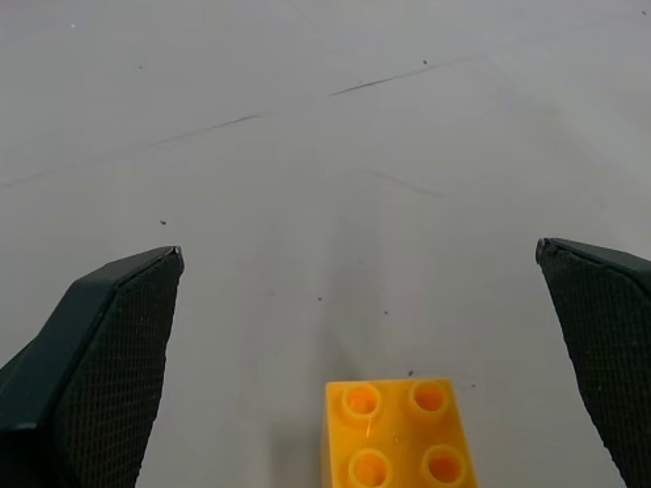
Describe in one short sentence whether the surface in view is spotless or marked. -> The surface is marked with dark scratches and small specks.
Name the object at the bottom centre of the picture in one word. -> Block
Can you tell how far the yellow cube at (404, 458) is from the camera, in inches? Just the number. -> 4.7
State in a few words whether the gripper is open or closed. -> It is open.
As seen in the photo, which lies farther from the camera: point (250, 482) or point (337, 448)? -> point (250, 482)
